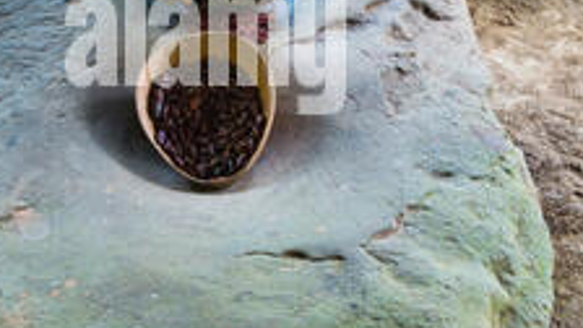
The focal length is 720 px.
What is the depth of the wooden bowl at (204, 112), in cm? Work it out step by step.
Opposite edges: (135, 112), (276, 112)
True size ≈ 27.0 cm
Apparent size = 276 − 135 = 141 px
Distance = focal length × true size / apparent size = 720 × 27.0 / 141 = 137.9 cm
